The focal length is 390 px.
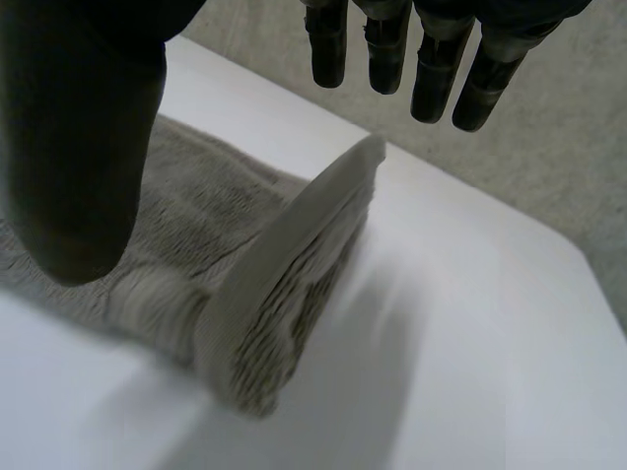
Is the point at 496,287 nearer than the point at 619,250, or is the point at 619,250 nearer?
the point at 496,287

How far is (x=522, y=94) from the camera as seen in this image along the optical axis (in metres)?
0.536

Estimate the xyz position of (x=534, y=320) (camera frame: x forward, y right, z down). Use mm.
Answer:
(338, 193, 75)

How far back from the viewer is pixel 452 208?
1.578 feet

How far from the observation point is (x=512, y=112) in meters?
0.549

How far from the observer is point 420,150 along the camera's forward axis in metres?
0.617

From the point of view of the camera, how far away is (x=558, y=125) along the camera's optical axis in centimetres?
53.3

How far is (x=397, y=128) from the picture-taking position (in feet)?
2.028

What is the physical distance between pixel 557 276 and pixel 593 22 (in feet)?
1.062

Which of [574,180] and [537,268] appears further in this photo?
[574,180]

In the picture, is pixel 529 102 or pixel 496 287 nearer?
pixel 496 287

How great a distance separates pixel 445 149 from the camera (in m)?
0.602

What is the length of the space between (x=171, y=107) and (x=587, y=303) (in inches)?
18.82

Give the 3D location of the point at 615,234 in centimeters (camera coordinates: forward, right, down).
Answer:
(55.3, 43.2, -0.1)

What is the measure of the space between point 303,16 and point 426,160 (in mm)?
302

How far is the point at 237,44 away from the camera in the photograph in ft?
2.204

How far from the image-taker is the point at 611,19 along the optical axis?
0.471m

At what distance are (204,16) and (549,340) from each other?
0.708m

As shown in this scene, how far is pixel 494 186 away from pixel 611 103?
0.568 feet

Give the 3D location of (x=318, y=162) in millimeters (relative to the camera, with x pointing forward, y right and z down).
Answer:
(441, 6, -83)

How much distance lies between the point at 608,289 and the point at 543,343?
1.203ft
